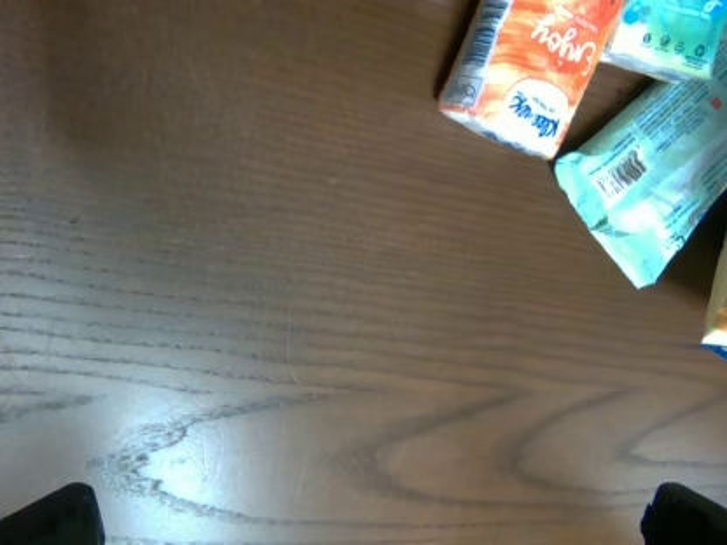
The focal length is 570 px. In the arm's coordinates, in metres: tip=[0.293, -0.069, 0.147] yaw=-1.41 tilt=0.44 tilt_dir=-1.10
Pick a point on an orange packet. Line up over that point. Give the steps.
Orange packet: at (532, 49)
Going straight down, the gripper lands at: (208, 283)
Error right in the image ≈ 0.124 m
Error up in the image ≈ 0.090 m
Image right, in the arm's axes = (cos(yaw), sin(yaw)) = (cos(-1.41), sin(-1.41)) = (0.160, -0.987)
Image up, in the arm's axes = (-sin(yaw), cos(yaw)) = (0.987, 0.160)
Move = error right * image right + error up * image up = 0.124 * (0.160, -0.987) + 0.090 * (0.987, 0.160) = (0.109, -0.108) m
New position = tip + move = (0.293, -0.069) + (0.109, -0.108) = (0.402, -0.177) m
Distance to move = sqrt(0.109^2 + (-0.108)^2) = 0.153 m
Lined up before moving (within 0.02 m)? 0.153 >= 0.02, so no
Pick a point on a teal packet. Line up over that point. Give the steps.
Teal packet: at (696, 137)
Going straight down, the gripper lands at: (208, 283)
Error right in the image ≈ 0.225 m
Error up in the image ≈ 0.058 m
Image right, in the arm's axes = (cos(yaw), sin(yaw)) = (cos(-1.41), sin(-1.41)) = (0.160, -0.987)
Image up, in the arm's axes = (-sin(yaw), cos(yaw)) = (0.987, 0.160)
Move = error right * image right + error up * image up = 0.225 * (0.160, -0.987) + 0.058 * (0.987, 0.160) = (0.093, -0.213) m
New position = tip + move = (0.293, -0.069) + (0.093, -0.213) = (0.386, -0.282) m
Distance to move = sqrt(0.093^2 + (-0.213)^2) = 0.232 m
Lined up before moving (within 0.02 m)? 0.232 >= 0.02, so no
